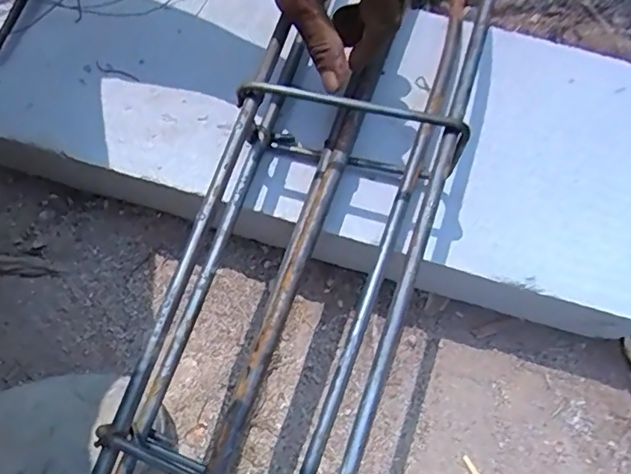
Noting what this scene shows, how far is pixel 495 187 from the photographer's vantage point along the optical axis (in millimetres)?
409

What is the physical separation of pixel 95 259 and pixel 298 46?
234mm

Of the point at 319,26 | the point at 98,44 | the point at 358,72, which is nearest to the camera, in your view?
the point at 319,26

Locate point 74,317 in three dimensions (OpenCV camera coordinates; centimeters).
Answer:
(-19.9, 6.7, 44.0)

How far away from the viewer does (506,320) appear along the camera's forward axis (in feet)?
1.479

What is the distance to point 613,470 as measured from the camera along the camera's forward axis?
419 mm

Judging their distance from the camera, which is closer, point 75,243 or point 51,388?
point 51,388

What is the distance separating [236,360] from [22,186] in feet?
0.775

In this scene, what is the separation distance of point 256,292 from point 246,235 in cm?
4.9

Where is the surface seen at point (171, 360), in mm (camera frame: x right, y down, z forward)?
(-90, 77, 332)

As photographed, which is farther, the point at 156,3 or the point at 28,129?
the point at 156,3

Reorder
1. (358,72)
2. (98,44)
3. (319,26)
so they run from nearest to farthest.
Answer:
(319,26) < (358,72) < (98,44)

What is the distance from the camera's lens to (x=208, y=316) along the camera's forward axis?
0.440 m

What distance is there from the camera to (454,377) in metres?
0.437

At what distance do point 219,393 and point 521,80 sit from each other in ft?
1.080

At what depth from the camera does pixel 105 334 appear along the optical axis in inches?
17.20

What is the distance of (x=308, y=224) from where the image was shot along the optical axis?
35.4cm

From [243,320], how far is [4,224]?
22.0 cm

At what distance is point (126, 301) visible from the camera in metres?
0.442

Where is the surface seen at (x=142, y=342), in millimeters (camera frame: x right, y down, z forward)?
(-141, 85, 434)

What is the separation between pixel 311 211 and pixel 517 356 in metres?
0.218

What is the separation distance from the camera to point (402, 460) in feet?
1.363

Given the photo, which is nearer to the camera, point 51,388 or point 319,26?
point 319,26
